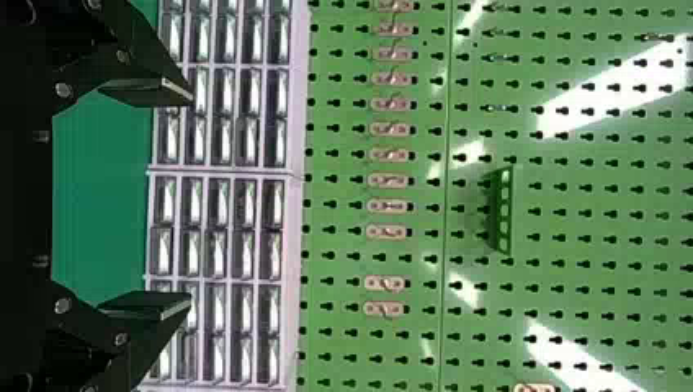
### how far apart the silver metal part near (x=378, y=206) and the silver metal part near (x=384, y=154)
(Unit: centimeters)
Approximately 10.2 centimetres.

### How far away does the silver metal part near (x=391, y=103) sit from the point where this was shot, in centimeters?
Approximately 68.8 centimetres.

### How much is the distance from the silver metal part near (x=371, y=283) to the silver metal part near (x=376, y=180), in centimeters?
Approximately 19.9 centimetres.

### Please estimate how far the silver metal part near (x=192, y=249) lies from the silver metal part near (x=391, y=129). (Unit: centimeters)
Approximately 41.3 centimetres.

